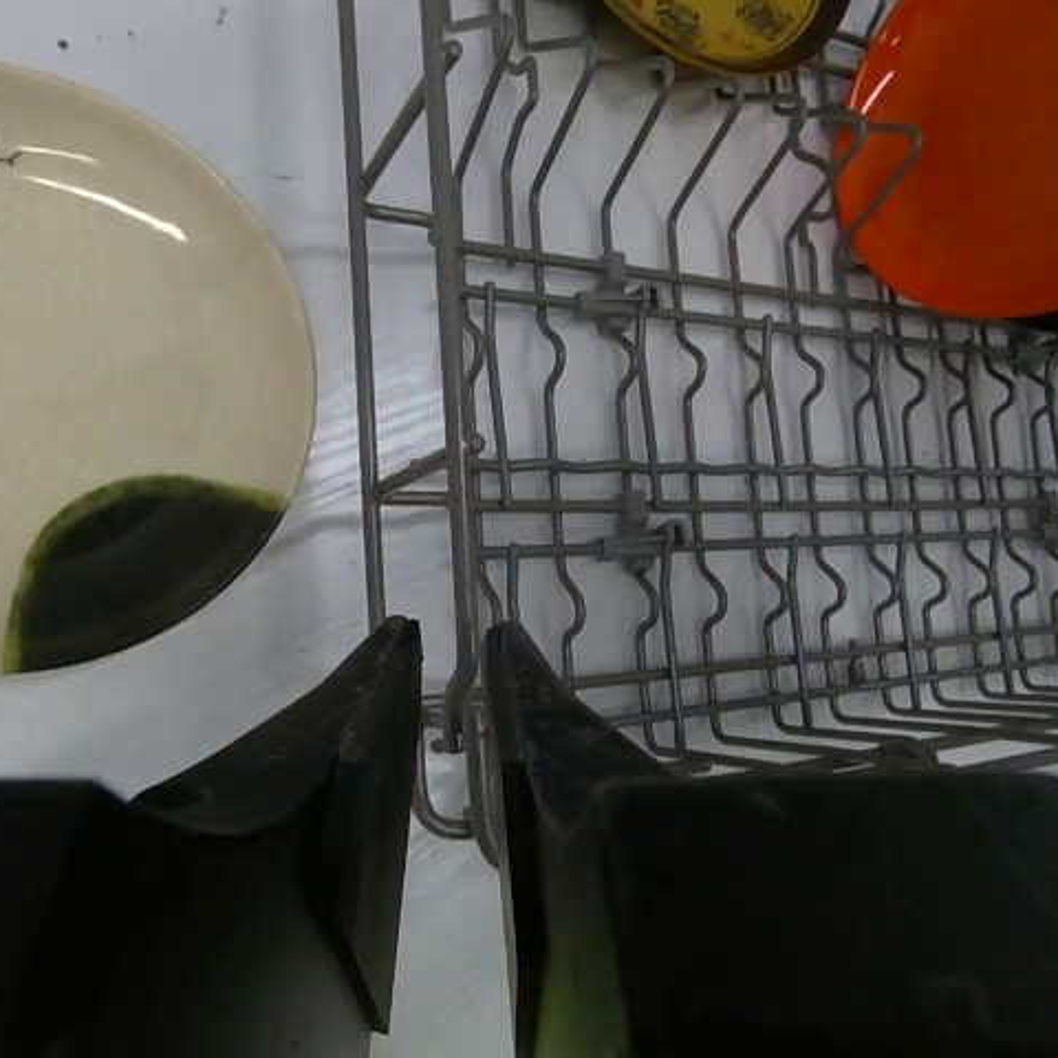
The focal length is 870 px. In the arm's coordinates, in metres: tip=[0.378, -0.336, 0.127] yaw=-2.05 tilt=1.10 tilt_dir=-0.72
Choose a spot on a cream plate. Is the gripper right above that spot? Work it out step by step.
Cream plate: at (47, 353)
Spot straight below the gripper: (307, 652)
Gap right in the picture ≈ -0.072 m
Gap up in the picture ≈ 0.076 m
Picture right, in the arm's axes = (cos(yaw), sin(yaw)) = (cos(-2.05), sin(-2.05)) = (-0.461, -0.887)
Picture up, in the arm's axes = (-sin(yaw), cos(yaw)) = (0.887, -0.461)
Move = gap right × picture right + gap up × picture up = -0.072 × (-0.461, -0.887) + 0.076 × (0.887, -0.461) = (0.101, 0.029) m
New position = tip + move = (0.378, -0.336) + (0.101, 0.029) = (0.479, -0.307) m
Length of the move = √(0.101² + 0.029²) = 0.105 m
Lined up (within 0.02 m)? 0.105 ≥ 0.02, so no
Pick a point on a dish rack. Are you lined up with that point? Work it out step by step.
Dish rack: at (781, 505)
Spot straight below the gripper: (307, 652)
Gap right in the picture ≈ 0.176 m
Gap up in the picture ≈ 0.056 m
Picture right, in the arm's axes = (cos(yaw), sin(yaw)) = (cos(-2.05), sin(-2.05)) = (-0.461, -0.887)
Picture up, in the arm's axes = (-sin(yaw), cos(yaw)) = (0.887, -0.461)
Move = gap right × picture right + gap up × picture up = 0.176 × (-0.461, -0.887) + 0.056 × (0.887, -0.461) = (-0.031, -0.182) m
New position = tip + move = (0.378, -0.336) + (-0.031, -0.182) = (0.347, -0.518) m
Length of the move = √((-0.031)² + (-0.182)²) = 0.185 m
Lined up (within 0.02 m)? 0.185 ≥ 0.02, so no
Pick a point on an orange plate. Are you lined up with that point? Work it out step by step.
Orange plate: at (1045, 104)
Spot straight below the gripper: (307, 652)
Gap right in the picture ≈ 0.234 m
Gap up in the picture ≈ 0.188 m
Picture right, in the arm's axes = (cos(yaw), sin(yaw)) = (cos(-2.05), sin(-2.05)) = (-0.461, -0.887)
Picture up, in the arm's axes = (-sin(yaw), cos(yaw)) = (0.887, -0.461)
Move = gap right × picture right + gap up × picture up = 0.234 × (-0.461, -0.887) + 0.188 × (0.887, -0.461) = (0.059, -0.294) m
New position = tip + move = (0.378, -0.336) + (0.059, -0.294) = (0.437, -0.630) m
Length of the move = √(0.059² + (-0.294)²) = 0.300 m
Lined up (within 0.02 m)? 0.300 ≥ 0.02, so no
